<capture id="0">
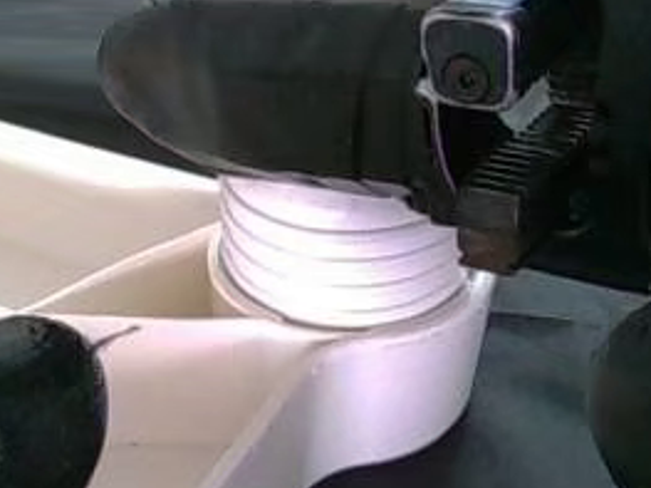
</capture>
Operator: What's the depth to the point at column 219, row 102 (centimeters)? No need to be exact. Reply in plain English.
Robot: The estimated depth of the point at column 219, row 102 from the camera is 15 centimeters.
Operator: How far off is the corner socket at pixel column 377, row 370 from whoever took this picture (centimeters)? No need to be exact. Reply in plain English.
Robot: Measured from the camera, the corner socket at pixel column 377, row 370 is 20 centimeters away.
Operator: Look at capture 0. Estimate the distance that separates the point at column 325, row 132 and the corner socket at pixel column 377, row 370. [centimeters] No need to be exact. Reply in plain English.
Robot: The straight-line distance between the point at column 325, row 132 and the corner socket at pixel column 377, row 370 is 7 centimeters.
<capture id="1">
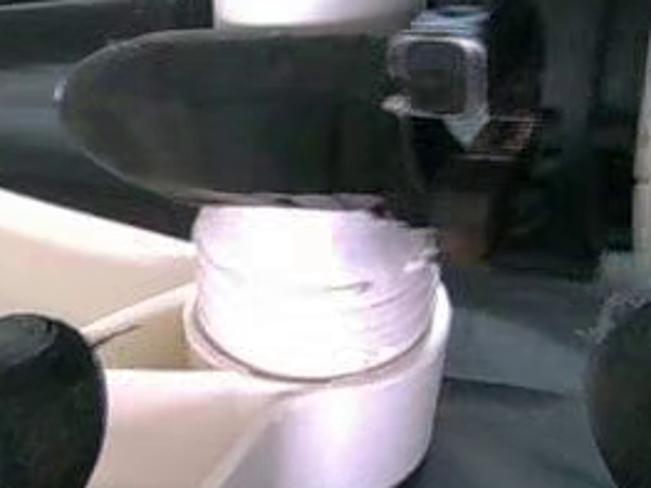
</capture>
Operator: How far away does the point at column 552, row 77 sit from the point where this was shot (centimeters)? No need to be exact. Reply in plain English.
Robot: The distance between the lens and the point at column 552, row 77 is 14 centimeters.
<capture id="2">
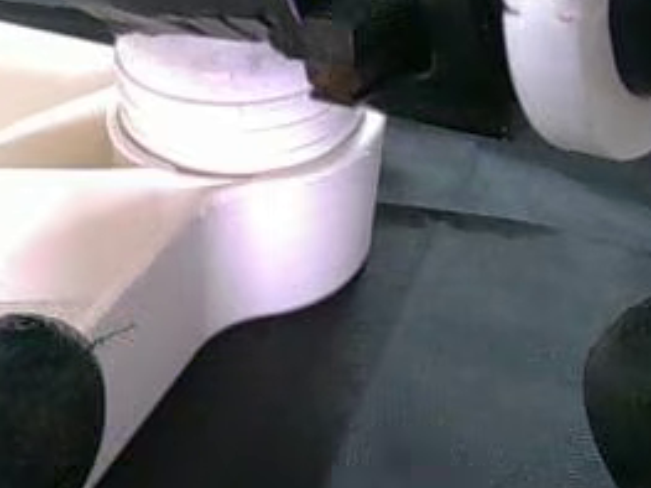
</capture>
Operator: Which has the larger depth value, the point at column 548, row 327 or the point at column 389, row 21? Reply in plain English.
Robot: Of the point at column 548, row 327 and the point at column 389, row 21, the one farther from the camera is the point at column 548, row 327.
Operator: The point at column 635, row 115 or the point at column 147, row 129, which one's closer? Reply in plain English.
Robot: Comparing the point at column 147, row 129 with the point at column 635, row 115, the nearer to the camera is the point at column 635, row 115.
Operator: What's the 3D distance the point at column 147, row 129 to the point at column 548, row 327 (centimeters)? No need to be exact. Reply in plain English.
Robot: The actual distance between the point at column 147, row 129 and the point at column 548, row 327 is close to 9 centimeters.
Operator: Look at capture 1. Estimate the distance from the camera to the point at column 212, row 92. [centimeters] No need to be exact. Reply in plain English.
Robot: The range from the camera to the point at column 212, row 92 is 15 centimeters.
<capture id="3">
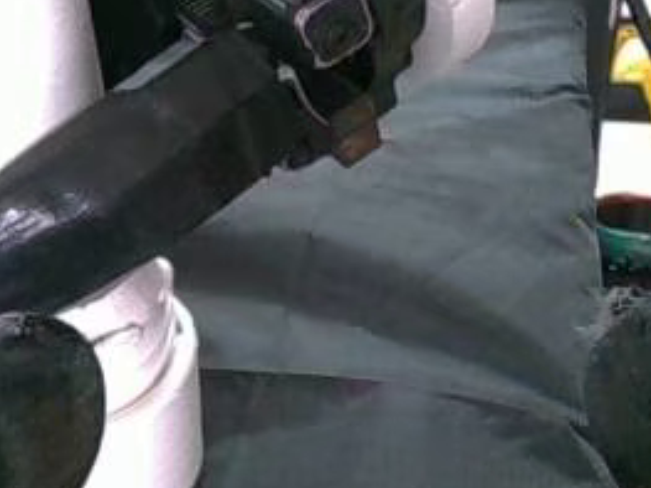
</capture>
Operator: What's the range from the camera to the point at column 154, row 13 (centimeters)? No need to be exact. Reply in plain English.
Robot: The range from the camera to the point at column 154, row 13 is 20 centimeters.
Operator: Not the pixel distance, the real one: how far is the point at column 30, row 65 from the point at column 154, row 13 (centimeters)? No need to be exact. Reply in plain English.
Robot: A string stretched from the point at column 30, row 65 to the point at column 154, row 13 would measure 4 centimeters.
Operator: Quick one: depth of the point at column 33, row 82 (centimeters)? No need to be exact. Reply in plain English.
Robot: The distance from the camera to the point at column 33, row 82 comes out to 17 centimeters.
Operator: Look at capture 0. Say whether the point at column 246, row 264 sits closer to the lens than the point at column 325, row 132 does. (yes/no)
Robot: no
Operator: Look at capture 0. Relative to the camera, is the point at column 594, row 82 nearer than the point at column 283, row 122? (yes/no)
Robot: yes
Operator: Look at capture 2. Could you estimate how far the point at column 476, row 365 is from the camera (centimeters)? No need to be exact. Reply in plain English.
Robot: The range from the camera to the point at column 476, row 365 is 21 centimeters.
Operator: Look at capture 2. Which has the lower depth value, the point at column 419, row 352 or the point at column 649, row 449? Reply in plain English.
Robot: Of the point at column 419, row 352 and the point at column 649, row 449, the camera is closer to the point at column 649, row 449.
